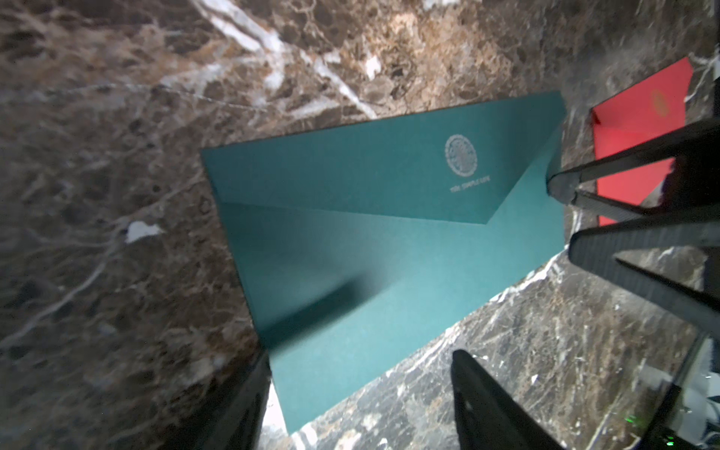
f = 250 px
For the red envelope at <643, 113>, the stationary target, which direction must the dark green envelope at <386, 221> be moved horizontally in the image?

right

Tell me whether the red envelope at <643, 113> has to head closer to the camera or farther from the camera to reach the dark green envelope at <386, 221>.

closer

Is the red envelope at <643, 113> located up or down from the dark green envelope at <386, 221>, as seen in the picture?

up

